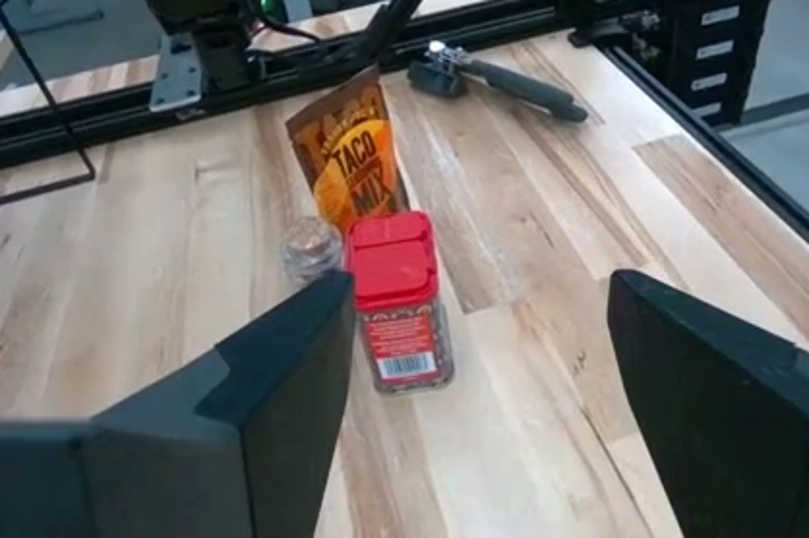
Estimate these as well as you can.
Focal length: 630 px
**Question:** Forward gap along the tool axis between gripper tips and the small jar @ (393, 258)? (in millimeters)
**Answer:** roughly 199 millimeters

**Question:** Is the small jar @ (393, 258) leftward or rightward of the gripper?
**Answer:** left

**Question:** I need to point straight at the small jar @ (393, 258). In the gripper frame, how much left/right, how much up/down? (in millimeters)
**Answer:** left by 32 millimeters / down by 87 millimeters

